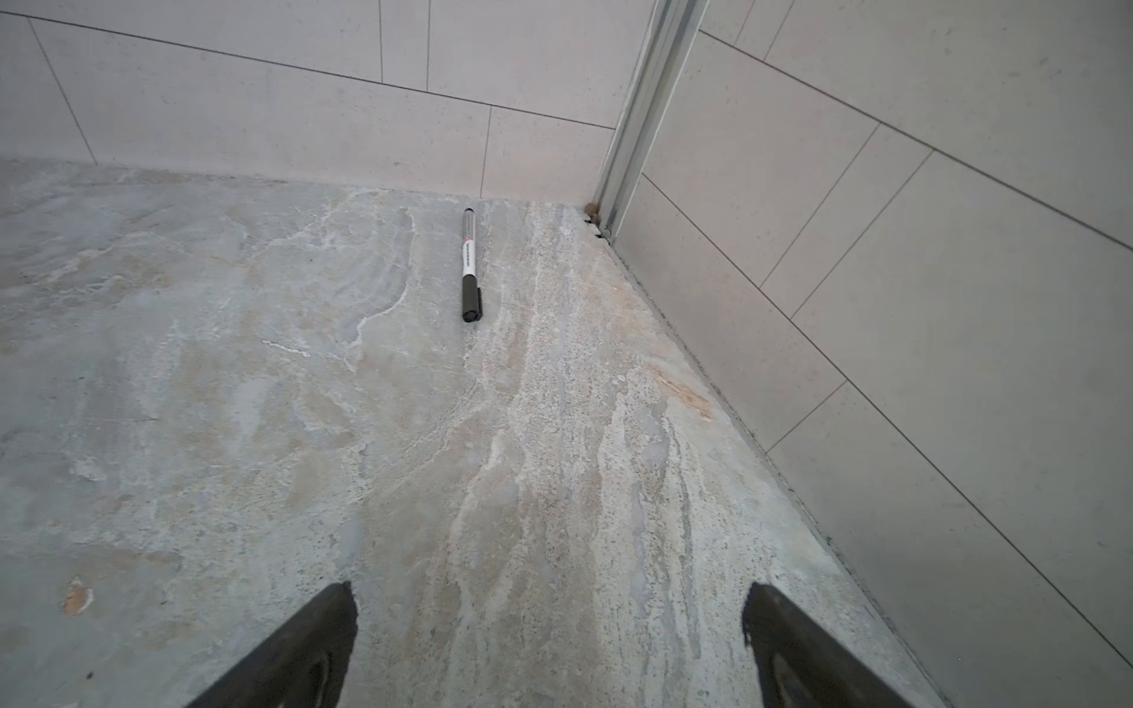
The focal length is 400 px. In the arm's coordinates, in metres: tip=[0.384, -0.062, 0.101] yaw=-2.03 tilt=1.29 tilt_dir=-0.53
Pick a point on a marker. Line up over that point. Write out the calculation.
Marker: at (470, 293)
Where the gripper would land: (504, 676)
Error right in the image ≈ -0.048 m
Error up in the image ≈ 0.212 m
Image right, in the arm's axes = (cos(yaw), sin(yaw)) = (cos(-2.03), sin(-2.03)) = (-0.443, -0.896)
Image up, in the arm's axes = (-sin(yaw), cos(yaw)) = (0.896, -0.443)
Move = error right × image right + error up × image up = -0.048 × (-0.443, -0.896) + 0.212 × (0.896, -0.443) = (0.211, -0.051) m
Goal = tip + move = (0.384, -0.062) + (0.211, -0.051) = (0.595, -0.113) m
Length of the move = √(0.211² + (-0.051)²) = 0.217 m
Already lined up (within 0.02 m)? 0.217 ≥ 0.02, so no
